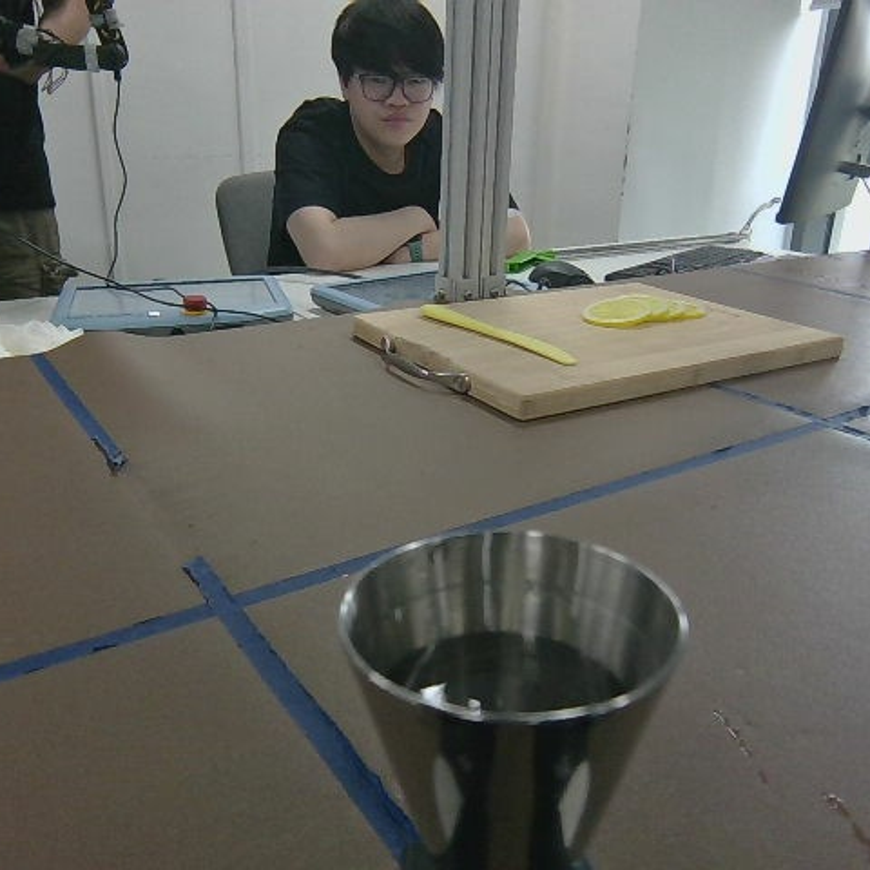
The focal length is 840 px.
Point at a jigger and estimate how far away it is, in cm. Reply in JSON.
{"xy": [513, 657], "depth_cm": 19.7}
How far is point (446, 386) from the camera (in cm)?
58.3
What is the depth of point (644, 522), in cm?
41.2
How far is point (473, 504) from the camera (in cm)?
42.4
